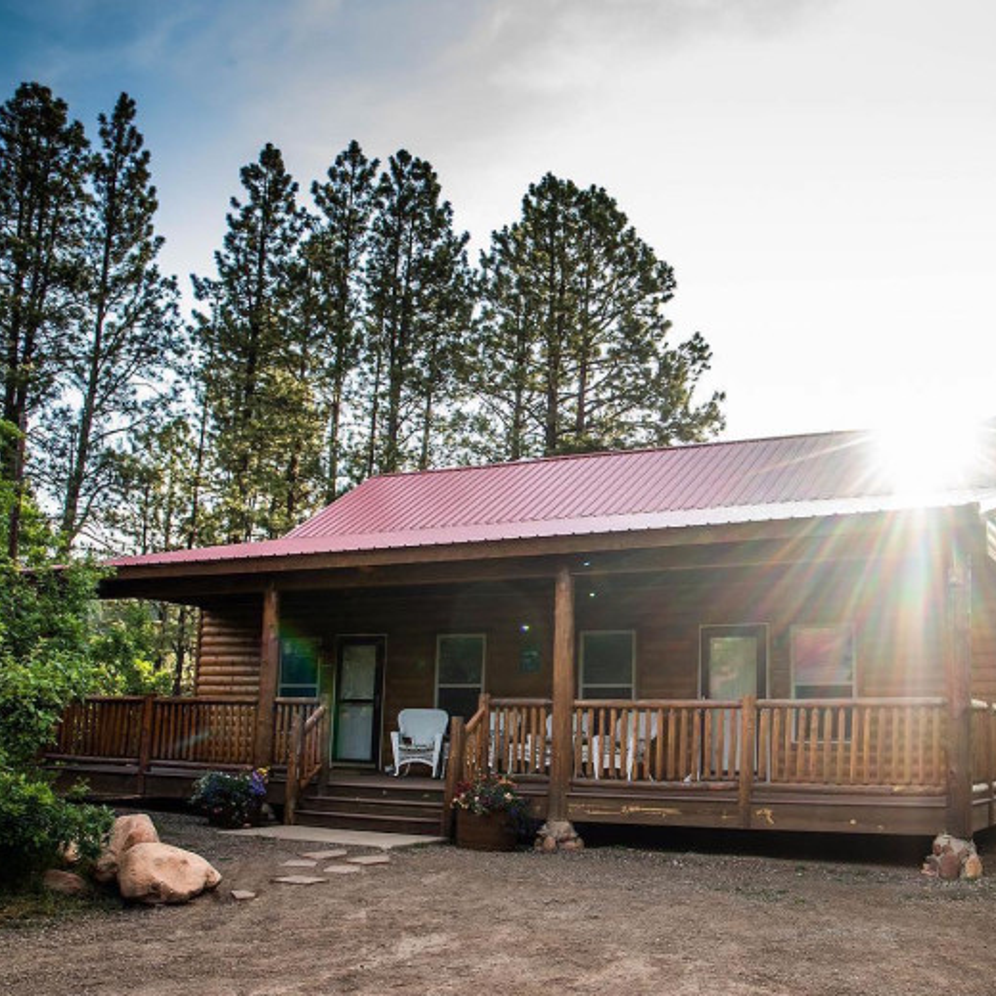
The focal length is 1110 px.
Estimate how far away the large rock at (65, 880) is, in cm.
804.7
